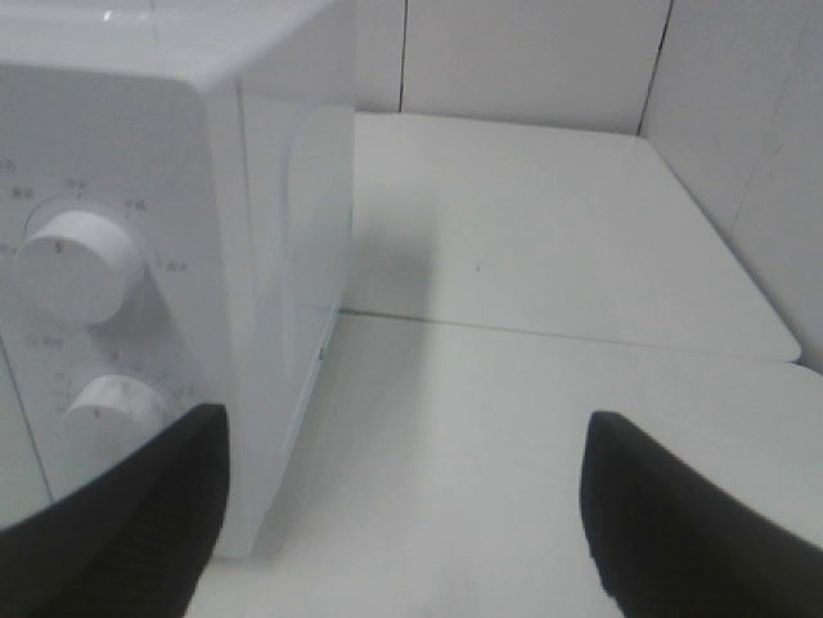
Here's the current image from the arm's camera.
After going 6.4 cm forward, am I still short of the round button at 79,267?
yes
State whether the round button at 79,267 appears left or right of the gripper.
I'd say left.
